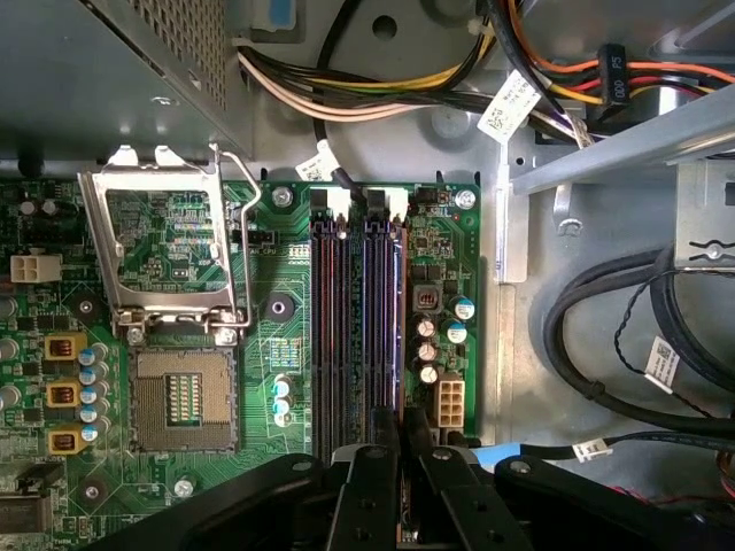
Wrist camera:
does the green motherboard at (287, 344) exceed 41 centimeters in distance from the camera no
Work out which of the point at (472, 509) and the point at (185, 444) is closer to the camera. the point at (472, 509)
Does the point at (713, 465) lie farther from the camera than the point at (244, 234)? yes
